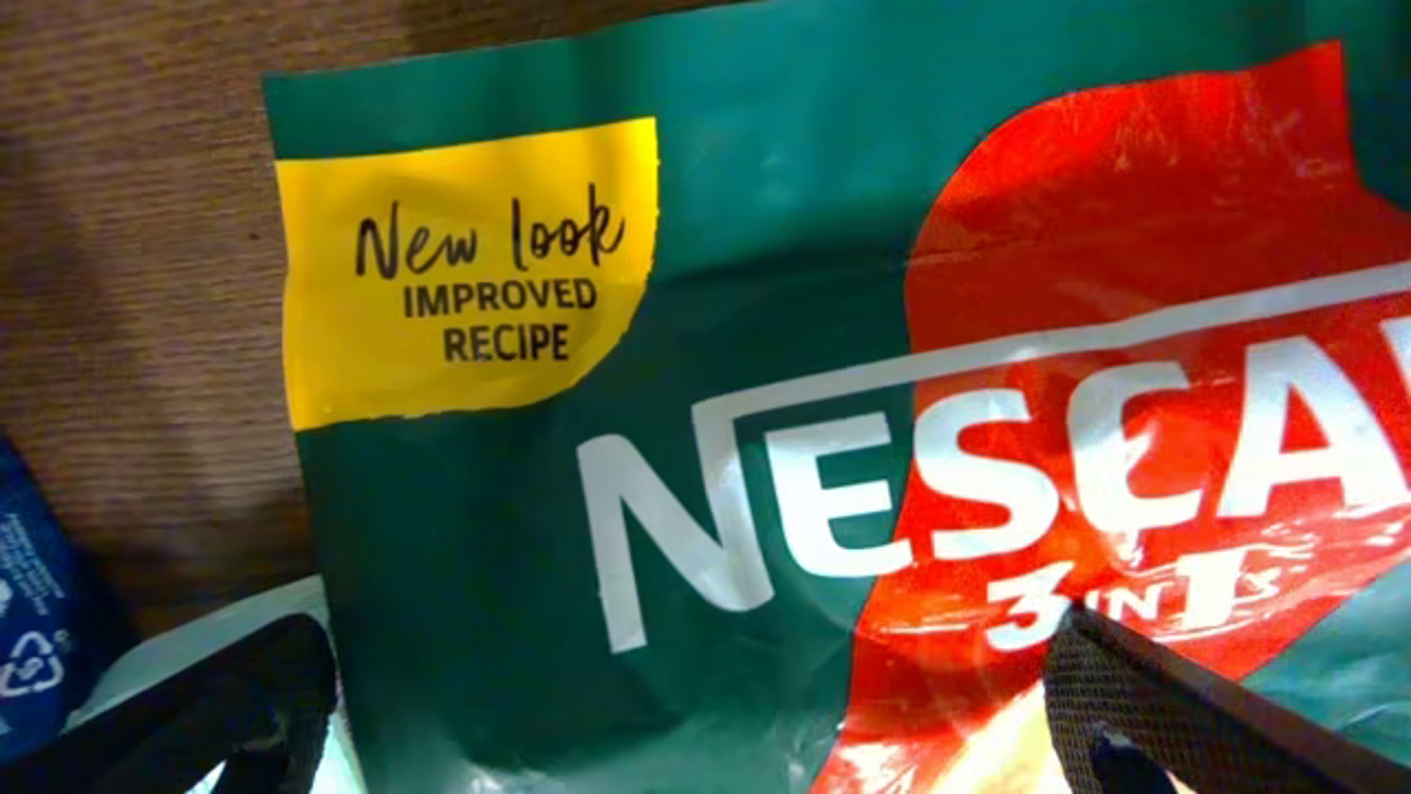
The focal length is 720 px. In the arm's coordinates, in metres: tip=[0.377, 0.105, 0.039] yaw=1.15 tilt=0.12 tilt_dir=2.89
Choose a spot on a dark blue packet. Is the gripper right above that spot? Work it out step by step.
Dark blue packet: pixel (67, 629)
Spot straight below the gripper: (700, 651)
Gap right in the image ≈ -0.121 m
Gap up in the image ≈ -0.025 m (measured in the arm's xy plane; from this camera angle, the point appears above the landing spot)
Image right, in the arm's axes = (cos(yaw), sin(yaw)) = (cos(1.15), sin(1.15)) = (0.408, 0.913)
Image up, in the arm's axes = (-sin(yaw), cos(yaw)) = (-0.913, 0.408)
Move = gap right × image right + gap up × image up = -0.121 × (0.408, 0.913) + (-0.025) × (-0.913, 0.408) = (-0.027, -0.121) m
Target = tip + move = (0.377, 0.105) + (-0.027, -0.121) = (0.350, -0.016) m
Length of the move = √((-0.027)² + (-0.121)²) = 0.124 m
Lined up (within 0.02 m)? 0.124 ≥ 0.02, so no
